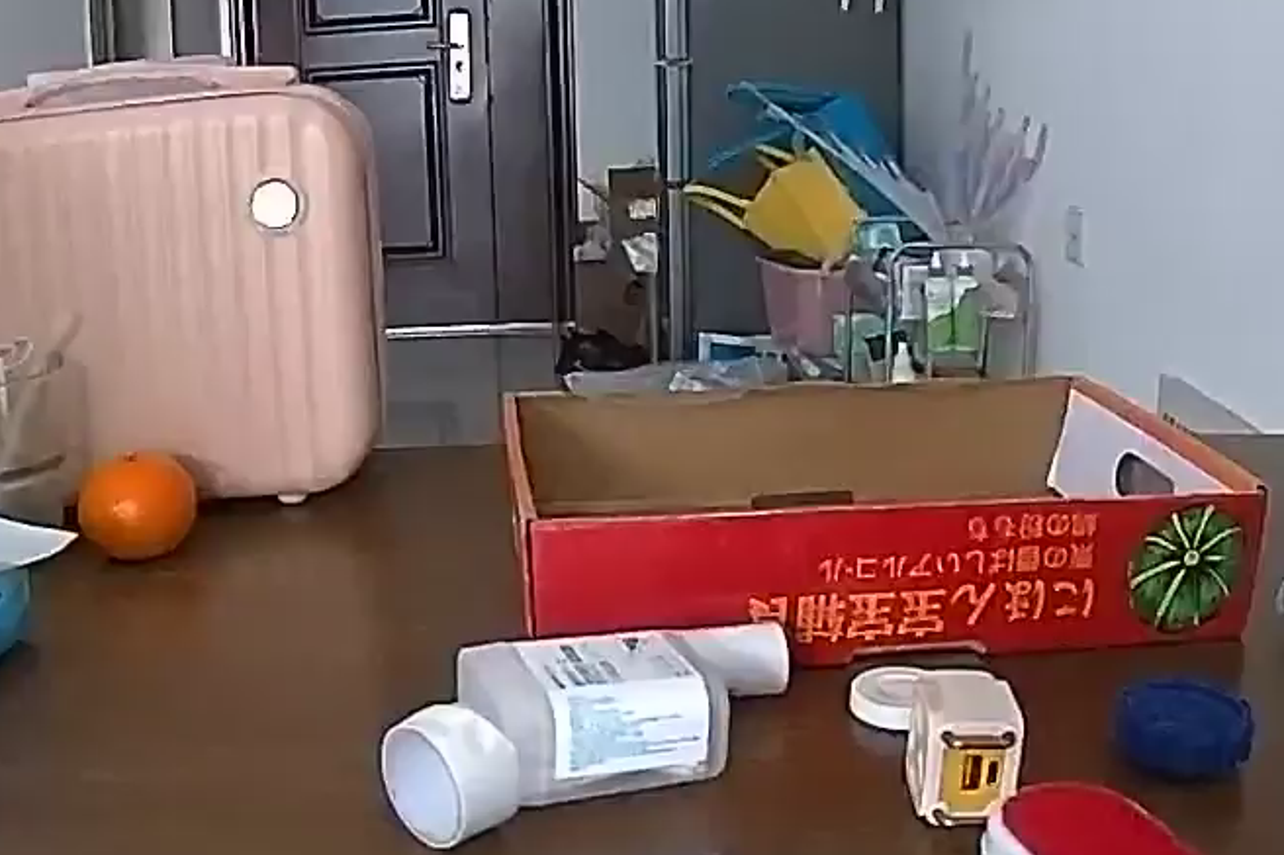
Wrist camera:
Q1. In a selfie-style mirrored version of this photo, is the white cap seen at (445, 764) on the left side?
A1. No.

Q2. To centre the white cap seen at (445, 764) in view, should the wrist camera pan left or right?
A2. Left.

